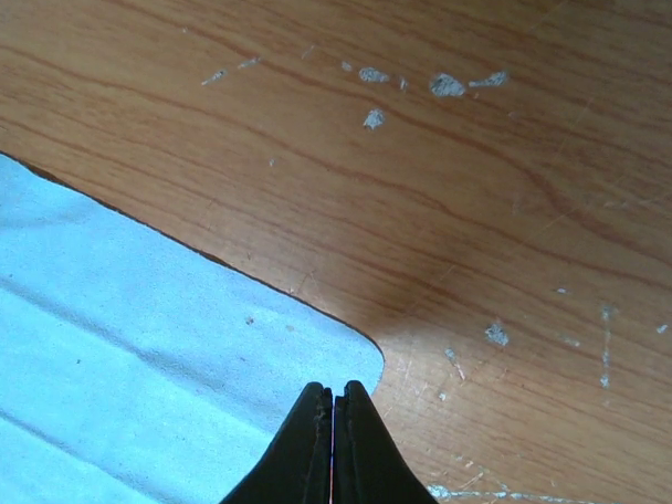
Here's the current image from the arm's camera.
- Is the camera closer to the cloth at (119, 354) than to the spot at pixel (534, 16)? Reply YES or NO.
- NO
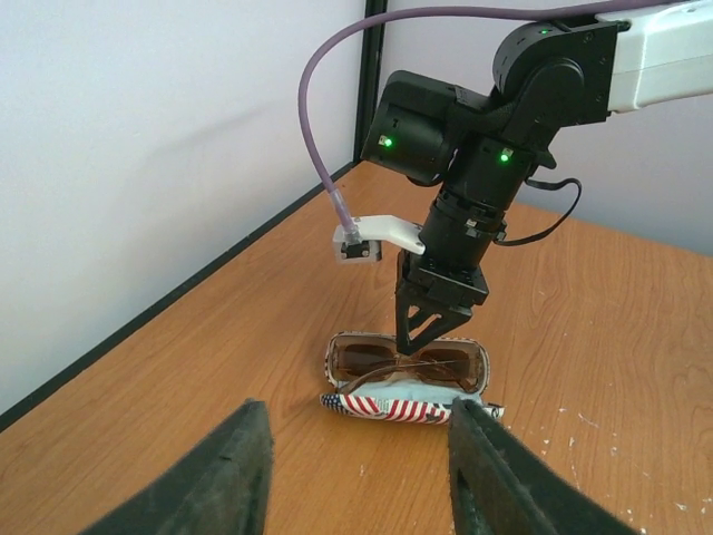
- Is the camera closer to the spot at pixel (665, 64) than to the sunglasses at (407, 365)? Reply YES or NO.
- YES
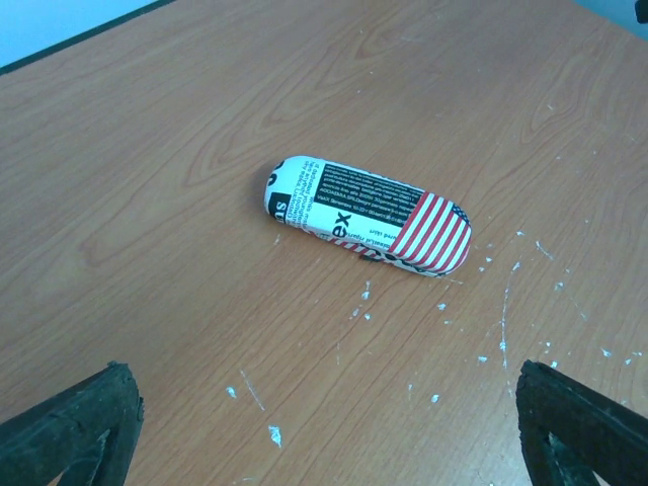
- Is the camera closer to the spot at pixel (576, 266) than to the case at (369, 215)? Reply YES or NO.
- NO
